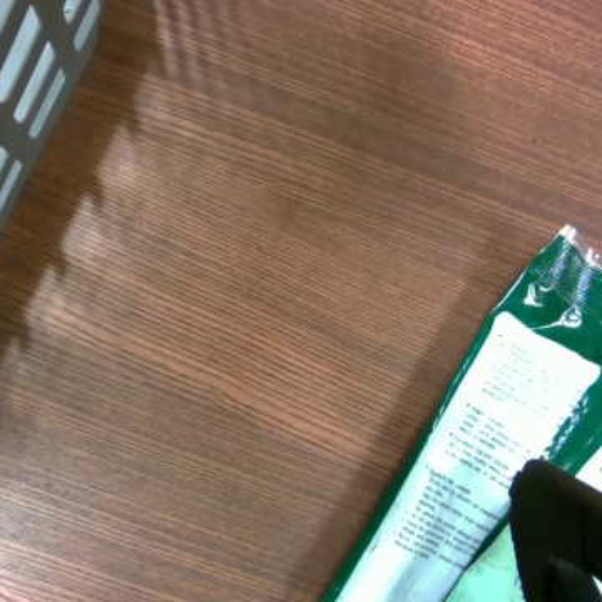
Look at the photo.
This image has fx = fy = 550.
**Question:** Compute the distance from the fingertips to the packet. Say it as you would aloud.
**Answer:** Nine inches.

